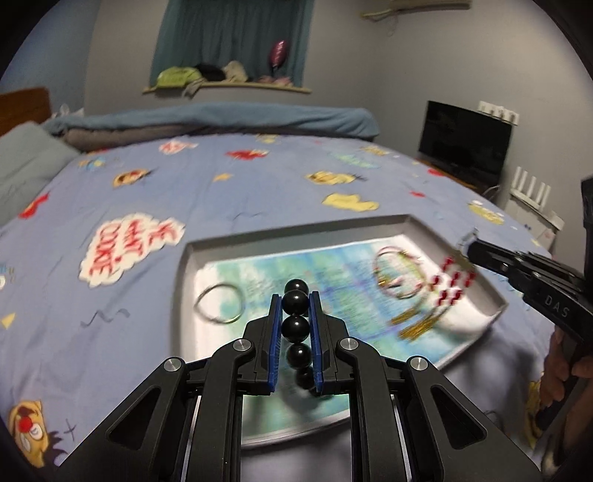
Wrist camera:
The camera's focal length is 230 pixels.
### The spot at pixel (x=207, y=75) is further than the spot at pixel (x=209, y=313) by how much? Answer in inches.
54 inches

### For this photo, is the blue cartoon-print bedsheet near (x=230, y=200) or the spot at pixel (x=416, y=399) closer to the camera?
the spot at pixel (x=416, y=399)

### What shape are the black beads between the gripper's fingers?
Round, like small balls

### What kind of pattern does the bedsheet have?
It has colorful cartoon-style pictures and lettering on a blue background.

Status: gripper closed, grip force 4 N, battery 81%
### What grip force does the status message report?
The reported grip force is 4 N.

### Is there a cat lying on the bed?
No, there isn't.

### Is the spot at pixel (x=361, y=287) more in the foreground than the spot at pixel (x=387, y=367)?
nope

